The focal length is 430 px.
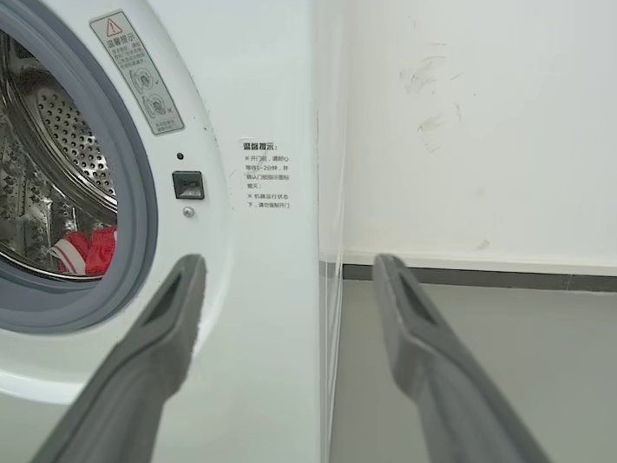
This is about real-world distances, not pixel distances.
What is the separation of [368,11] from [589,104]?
42.4 centimetres

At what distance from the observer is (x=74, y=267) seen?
534mm

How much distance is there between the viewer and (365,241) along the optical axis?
38.52 inches

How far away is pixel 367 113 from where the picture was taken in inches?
33.14

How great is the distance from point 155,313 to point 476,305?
0.937 meters

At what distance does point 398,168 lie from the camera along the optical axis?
0.887m

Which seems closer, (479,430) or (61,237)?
(479,430)

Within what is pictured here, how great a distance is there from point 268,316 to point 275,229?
80mm

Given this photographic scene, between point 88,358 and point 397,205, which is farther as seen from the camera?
point 397,205

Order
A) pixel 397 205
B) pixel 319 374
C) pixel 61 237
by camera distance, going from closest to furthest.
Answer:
pixel 319 374 → pixel 61 237 → pixel 397 205

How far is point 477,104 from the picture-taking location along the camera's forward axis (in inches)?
31.75

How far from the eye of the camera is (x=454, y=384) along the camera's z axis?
0.075m

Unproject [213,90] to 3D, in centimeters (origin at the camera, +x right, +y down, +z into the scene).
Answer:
(-5.8, -8.6, 26.1)

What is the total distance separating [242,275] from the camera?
0.326 metres

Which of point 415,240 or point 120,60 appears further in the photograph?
point 415,240

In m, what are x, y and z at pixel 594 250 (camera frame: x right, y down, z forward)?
(0.591, 0.040, 0.908)

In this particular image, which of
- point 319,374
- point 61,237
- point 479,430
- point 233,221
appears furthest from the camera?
point 61,237

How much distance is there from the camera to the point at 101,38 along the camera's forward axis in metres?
0.273

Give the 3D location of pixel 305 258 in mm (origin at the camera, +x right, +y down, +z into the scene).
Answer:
(-2, 19, 312)

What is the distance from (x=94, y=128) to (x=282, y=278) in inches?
6.92

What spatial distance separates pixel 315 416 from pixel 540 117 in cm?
69.3

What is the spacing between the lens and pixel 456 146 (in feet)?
2.789

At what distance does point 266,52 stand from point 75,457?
0.234 meters
